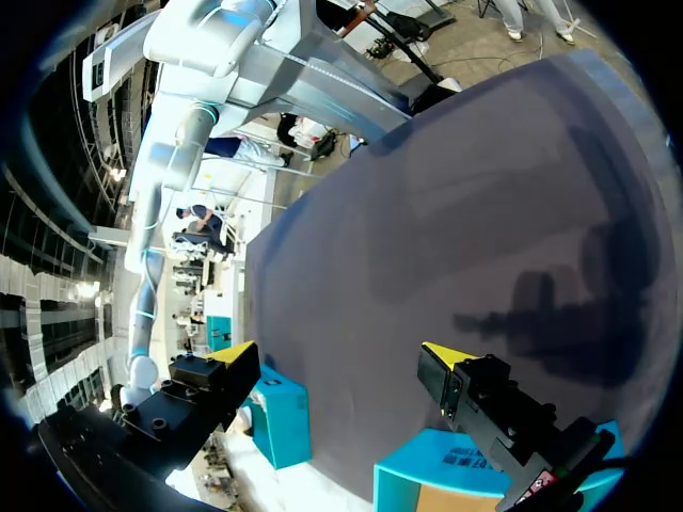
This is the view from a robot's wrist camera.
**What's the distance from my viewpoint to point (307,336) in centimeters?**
~63.8 cm.

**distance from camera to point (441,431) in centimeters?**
~28.2 cm.

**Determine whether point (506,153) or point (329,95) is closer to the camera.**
Point (506,153).

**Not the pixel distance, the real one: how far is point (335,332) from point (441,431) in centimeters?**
~34.6 cm.

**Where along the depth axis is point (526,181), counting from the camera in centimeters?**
~24.2 cm.

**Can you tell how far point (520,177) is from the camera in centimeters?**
~25.0 cm.

